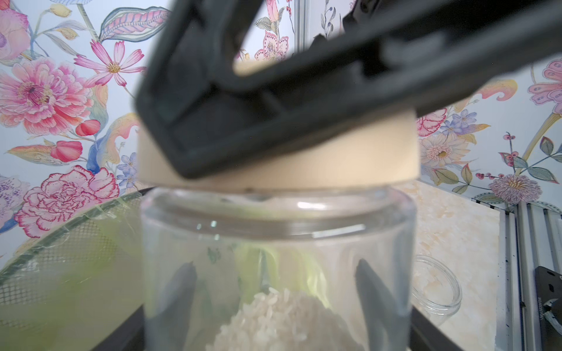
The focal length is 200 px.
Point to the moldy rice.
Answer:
(273, 319)

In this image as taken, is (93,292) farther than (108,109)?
No

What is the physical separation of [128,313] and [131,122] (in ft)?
1.171

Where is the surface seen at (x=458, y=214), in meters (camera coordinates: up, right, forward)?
(-0.107, 0.472, 0.514)

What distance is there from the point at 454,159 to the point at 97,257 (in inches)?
33.07

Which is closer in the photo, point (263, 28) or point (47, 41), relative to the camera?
point (47, 41)

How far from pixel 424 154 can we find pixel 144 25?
0.822m

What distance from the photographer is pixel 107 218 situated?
21.9 centimetres

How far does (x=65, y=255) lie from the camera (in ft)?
0.648

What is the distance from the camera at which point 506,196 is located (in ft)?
1.831

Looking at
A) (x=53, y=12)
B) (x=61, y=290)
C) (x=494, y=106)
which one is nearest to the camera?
(x=61, y=290)

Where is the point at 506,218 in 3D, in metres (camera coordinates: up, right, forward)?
(-0.118, 0.602, 0.519)

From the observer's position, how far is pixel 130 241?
0.235 metres

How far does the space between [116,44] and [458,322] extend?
2.583ft

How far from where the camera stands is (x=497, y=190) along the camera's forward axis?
0.564 meters

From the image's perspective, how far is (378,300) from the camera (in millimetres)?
82

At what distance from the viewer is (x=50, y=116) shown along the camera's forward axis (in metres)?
0.342

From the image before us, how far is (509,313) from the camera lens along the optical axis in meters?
0.364
